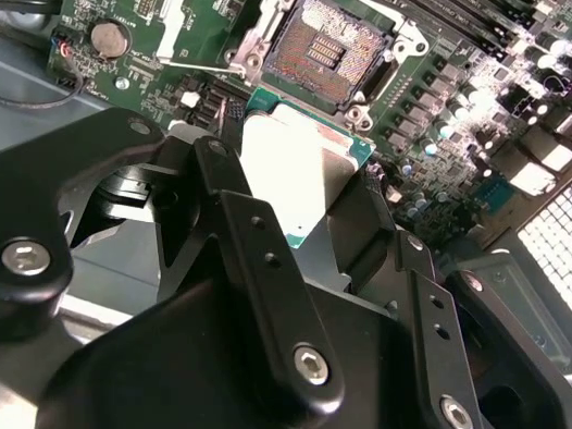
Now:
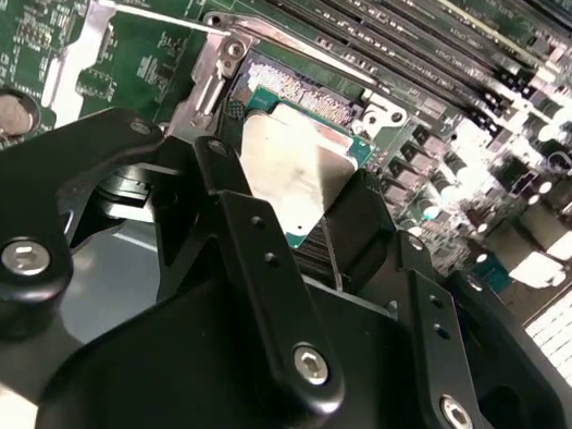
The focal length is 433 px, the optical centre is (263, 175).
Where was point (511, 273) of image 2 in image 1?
[512, 181]
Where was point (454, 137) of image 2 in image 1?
[467, 66]
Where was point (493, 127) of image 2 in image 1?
[499, 55]
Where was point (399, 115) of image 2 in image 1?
[423, 46]
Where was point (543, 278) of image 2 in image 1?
[537, 187]
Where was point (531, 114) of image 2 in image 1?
[532, 47]
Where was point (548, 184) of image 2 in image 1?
[544, 107]
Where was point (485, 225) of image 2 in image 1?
[491, 143]
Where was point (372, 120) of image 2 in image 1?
[401, 48]
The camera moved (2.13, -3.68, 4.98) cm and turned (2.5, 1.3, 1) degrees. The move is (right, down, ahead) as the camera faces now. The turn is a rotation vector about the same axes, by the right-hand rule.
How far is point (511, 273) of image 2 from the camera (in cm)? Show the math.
In image 1: (512, 181)
Lens distortion: small
With the camera's turn undone = (512, 181) rotated by (-2.5, -1.3, -1) degrees = (500, 196)
Disparity in y = 196 - 273 = -77 px
Pixels from centre = 196 - 175 = 21 px
Depth = (focal length * move down - pixels from centre * move ahead) / disparity = (433 * (-3.68) - 21 * 4.98) / (-77) = (-1593.44 - 104.58) / (-77) = -1698.02 / (-77) = 22.1 cm
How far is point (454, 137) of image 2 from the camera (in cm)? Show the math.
In image 1: (467, 66)
Lens distortion: small
With the camera's turn undone = (467, 66) rotated by (-2.5, -1.3, -1) degrees = (451, 84)
Disparity in y = 84 - 137 = -53 px
Pixels from centre = 84 - 175 = -91 px
Depth = (focal length * move down - pixels from centre * move ahead) / disparity = (433 * (-3.68) - (-91) * 4.98) / (-53) = (-1593.44 - (-453.18)) / (-53) = -1140.26 / (-53) = 21.5 cm
